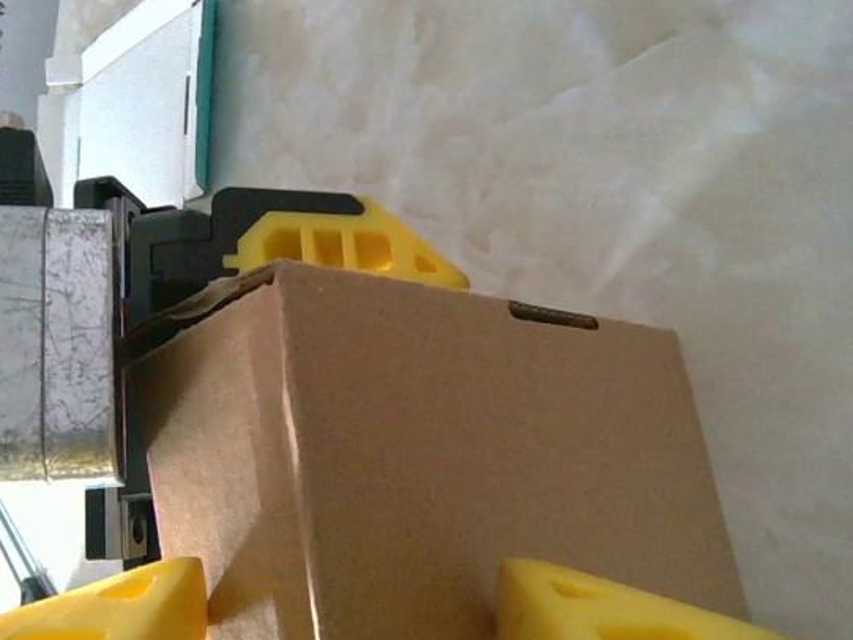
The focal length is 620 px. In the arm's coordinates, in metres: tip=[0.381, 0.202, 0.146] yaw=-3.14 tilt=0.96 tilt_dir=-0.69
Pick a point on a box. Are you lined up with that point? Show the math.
Box: at (475, 475)
Going straight down, the gripper lands at: (352, 589)
Error right in the picture ≈ 0.008 m
Error up in the picture ≈ 0.017 m
Picture right, in the arm's axes = (cos(yaw), sin(yaw)) = (cos(-3.14), sin(-3.14)) = (-1.000, -0.002)
Picture up, in the arm's axes = (-sin(yaw), cos(yaw)) = (0.002, -1.000)
Move = error right × picture right + error up × picture up = 0.008 × (-1.000, -0.002) + 0.017 × (0.002, -1.000) = (-0.008, -0.017) m
Goal = tip + move = (0.381, 0.202) + (-0.008, -0.017) = (0.373, 0.185) m
Distance to move = √((-0.008)² + (-0.017)²) = 0.019 m
Lined up (within 0.02 m)? 0.019 < 0.02, so yes
